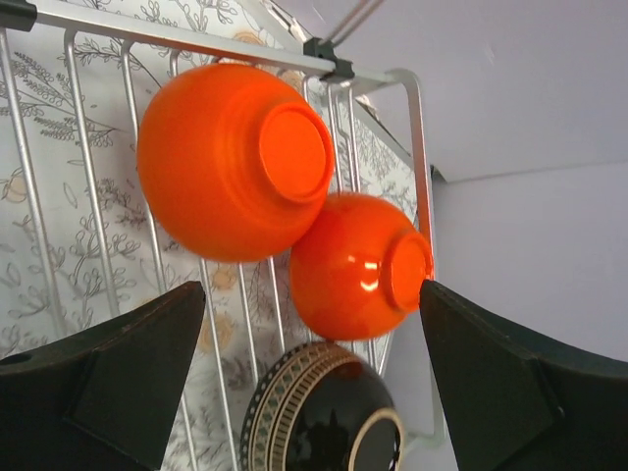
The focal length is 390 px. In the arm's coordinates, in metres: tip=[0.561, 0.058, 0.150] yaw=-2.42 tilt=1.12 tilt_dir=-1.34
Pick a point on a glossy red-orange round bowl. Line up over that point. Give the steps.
Glossy red-orange round bowl: pixel (360, 264)
Going straight down, the gripper lands at: (167, 275)
Offset right in the image ≈ 0.077 m
Offset up in the image ≈ 0.008 m
Image right, in the arm's axes = (cos(yaw), sin(yaw)) = (cos(-2.42), sin(-2.42)) = (-0.751, -0.661)
Image up, in the arm's axes = (-sin(yaw), cos(yaw)) = (0.661, -0.751)
Move = offset right × image right + offset up × image up = 0.077 × (-0.751, -0.661) + 0.008 × (0.661, -0.751) = (-0.053, -0.057) m
Target = tip + move = (0.561, 0.058) + (-0.053, -0.057) = (0.508, 0.001) m
Distance to move = √((-0.053)² + (-0.057)²) = 0.078 m
Lined up before moving (within 0.02 m)? 0.078 ≥ 0.02, so no
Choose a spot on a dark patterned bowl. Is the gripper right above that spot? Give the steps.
Dark patterned bowl: pixel (321, 414)
Going straight down, the gripper lands at: (167, 275)
Offset right in the image ≈ 0.052 m
Offset up in the image ≈ -0.076 m
Image right, in the arm's axes = (cos(yaw), sin(yaw)) = (cos(-2.42), sin(-2.42)) = (-0.751, -0.661)
Image up, in the arm's axes = (-sin(yaw), cos(yaw)) = (0.661, -0.751)
Move = offset right × image right + offset up × image up = 0.052 × (-0.751, -0.661) + (-0.076) × (0.661, -0.751) = (-0.089, 0.023) m
Target = tip + move = (0.561, 0.058) + (-0.089, 0.023) = (0.472, 0.081) m
Distance to move = √((-0.089)² + 0.023²) = 0.092 m
Lined up (within 0.02 m)? 0.092 ≥ 0.02, so no
